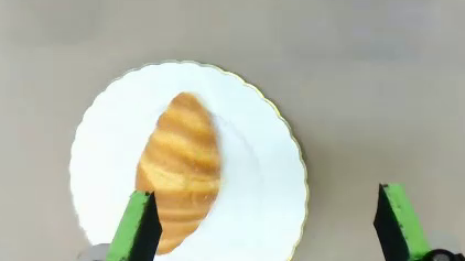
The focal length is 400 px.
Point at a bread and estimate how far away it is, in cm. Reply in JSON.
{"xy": [179, 166], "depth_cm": 30.6}
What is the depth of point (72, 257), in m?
0.372
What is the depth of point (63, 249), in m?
0.374
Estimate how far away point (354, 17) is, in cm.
31.5
